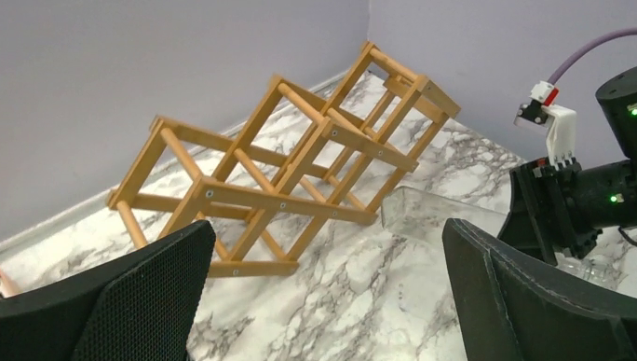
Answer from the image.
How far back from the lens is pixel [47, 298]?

Roughly 3.2 in from the viewpoint.

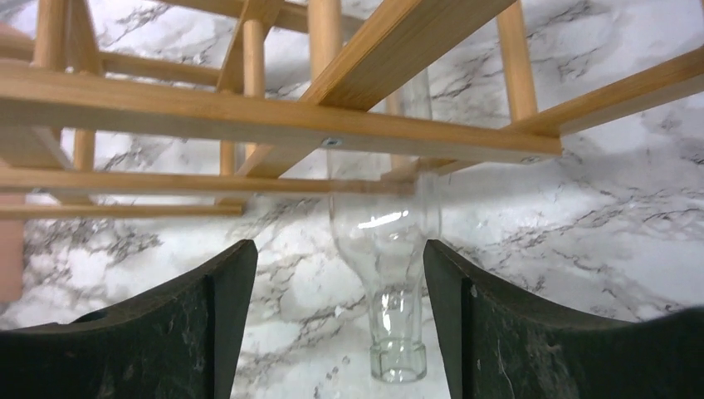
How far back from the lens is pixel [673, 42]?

Roughly 9.3 in from the viewpoint.

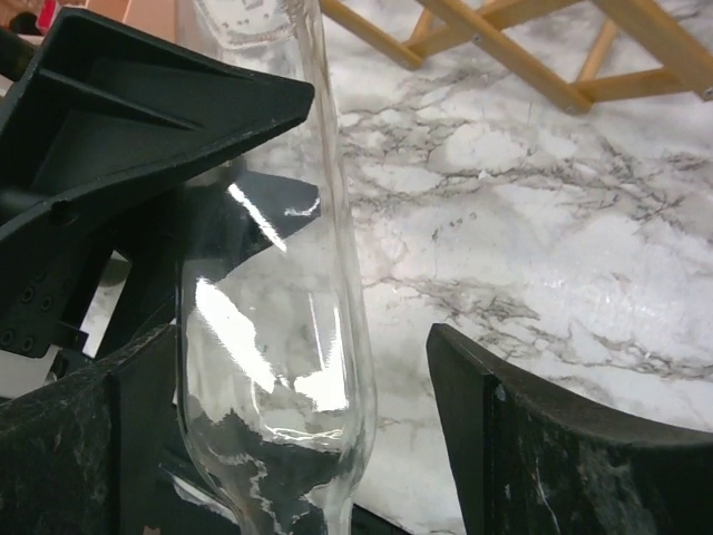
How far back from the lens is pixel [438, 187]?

Roughly 17.4 in from the viewpoint.

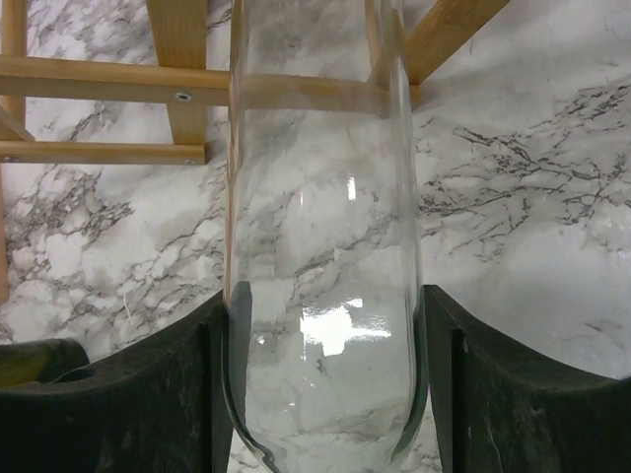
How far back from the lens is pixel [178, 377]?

Roughly 3.5 in from the viewpoint.

